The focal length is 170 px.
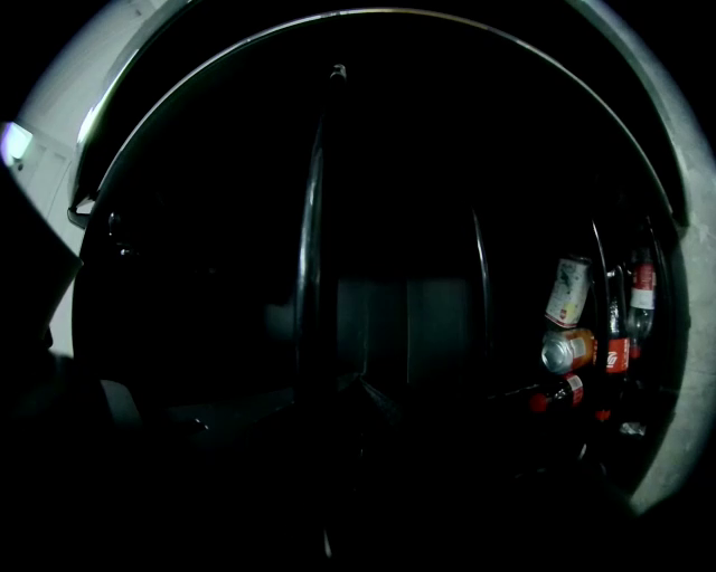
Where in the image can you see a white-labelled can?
(567, 289)

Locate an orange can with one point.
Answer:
(565, 349)

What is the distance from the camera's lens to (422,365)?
25.0 centimetres

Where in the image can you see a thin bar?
[311,225]

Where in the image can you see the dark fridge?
(408,324)

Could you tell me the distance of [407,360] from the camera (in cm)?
25.7
